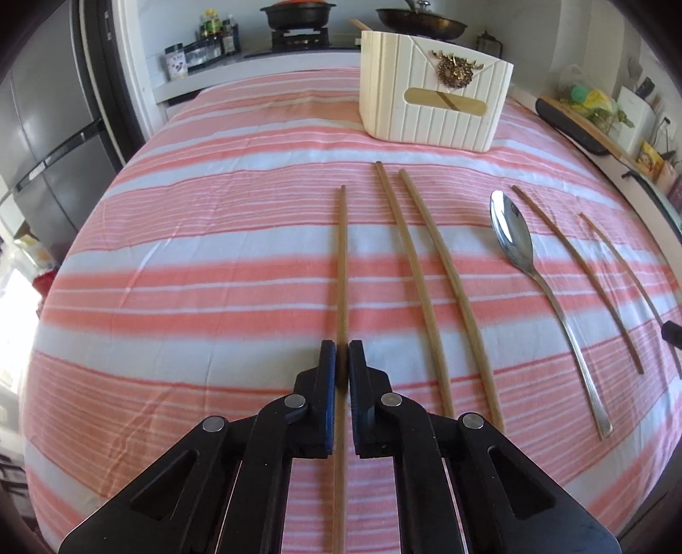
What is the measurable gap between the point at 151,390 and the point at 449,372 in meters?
0.159

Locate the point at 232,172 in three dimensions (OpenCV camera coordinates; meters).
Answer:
(-0.100, -0.103, 0.217)

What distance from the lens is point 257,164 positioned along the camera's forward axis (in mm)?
221

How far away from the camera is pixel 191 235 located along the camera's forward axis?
17.1cm

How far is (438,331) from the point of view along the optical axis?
0.430 feet

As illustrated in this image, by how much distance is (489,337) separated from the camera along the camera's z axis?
0.421ft

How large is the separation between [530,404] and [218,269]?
0.203 meters

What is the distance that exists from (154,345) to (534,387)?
219mm

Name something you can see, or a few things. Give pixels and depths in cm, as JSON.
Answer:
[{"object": "striped cloth", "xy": [213, 264], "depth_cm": 15.6}, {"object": "metal spoon", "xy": [514, 239], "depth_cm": 15.6}]

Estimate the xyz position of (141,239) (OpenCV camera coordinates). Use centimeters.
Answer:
(-16.3, -3.5, 17.1)

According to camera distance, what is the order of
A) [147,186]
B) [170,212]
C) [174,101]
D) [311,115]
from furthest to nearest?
[174,101] > [311,115] > [147,186] > [170,212]

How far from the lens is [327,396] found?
0.079 metres

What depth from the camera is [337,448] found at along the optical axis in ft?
0.326

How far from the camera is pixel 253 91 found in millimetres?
391

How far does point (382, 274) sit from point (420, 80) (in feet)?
0.666

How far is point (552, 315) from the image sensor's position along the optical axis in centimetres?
13.5

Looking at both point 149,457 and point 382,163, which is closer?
point 149,457

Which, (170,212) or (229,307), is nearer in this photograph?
(229,307)
